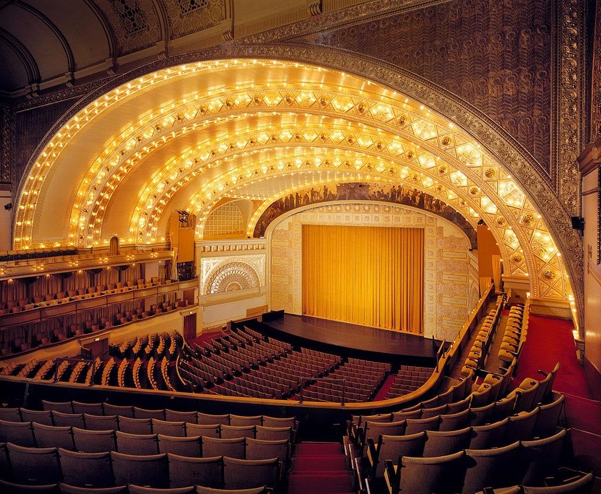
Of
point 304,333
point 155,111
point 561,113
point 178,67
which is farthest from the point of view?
point 304,333

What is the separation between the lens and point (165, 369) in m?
10.5

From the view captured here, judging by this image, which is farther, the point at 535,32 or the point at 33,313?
the point at 33,313

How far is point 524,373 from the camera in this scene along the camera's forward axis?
5734 millimetres

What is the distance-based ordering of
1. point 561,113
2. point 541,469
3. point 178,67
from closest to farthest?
1. point 541,469
2. point 561,113
3. point 178,67

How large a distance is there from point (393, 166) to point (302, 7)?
26.4 ft

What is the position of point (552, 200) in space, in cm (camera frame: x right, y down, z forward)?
(367, -68, 556)

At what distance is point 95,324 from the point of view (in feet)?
48.1

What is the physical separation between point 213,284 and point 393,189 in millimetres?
9967

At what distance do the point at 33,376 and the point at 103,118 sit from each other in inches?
284

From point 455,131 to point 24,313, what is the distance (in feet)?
43.7

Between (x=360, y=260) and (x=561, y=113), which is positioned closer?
(x=561, y=113)

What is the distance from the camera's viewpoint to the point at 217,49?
802cm

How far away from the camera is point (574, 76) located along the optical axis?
201 inches

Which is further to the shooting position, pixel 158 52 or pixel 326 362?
pixel 326 362

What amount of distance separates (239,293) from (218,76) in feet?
43.6

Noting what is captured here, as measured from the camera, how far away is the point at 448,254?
1656 centimetres

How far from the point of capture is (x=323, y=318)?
2048 cm

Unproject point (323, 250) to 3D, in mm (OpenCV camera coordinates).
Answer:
(1196, 191, 20297)

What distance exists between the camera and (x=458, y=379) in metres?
6.15

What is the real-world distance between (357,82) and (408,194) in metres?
10.3

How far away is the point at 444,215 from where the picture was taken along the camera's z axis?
53.0 feet

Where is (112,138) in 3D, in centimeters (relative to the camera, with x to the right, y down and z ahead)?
(-629, -361, 1277)
